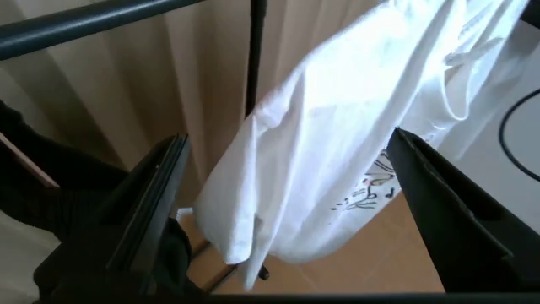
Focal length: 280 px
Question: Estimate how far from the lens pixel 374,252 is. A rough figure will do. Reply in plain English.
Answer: 1329 mm.

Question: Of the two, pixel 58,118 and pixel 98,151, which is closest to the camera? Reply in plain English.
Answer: Should be pixel 58,118.

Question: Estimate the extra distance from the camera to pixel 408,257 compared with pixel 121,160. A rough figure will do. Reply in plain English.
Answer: Estimated 534 mm.

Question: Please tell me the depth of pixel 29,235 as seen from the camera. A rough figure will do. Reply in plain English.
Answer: Approximately 696 mm.

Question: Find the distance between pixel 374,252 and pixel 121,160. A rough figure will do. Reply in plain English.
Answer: roughly 1187 mm

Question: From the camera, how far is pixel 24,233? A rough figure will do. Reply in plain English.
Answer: I'd say 682 mm.

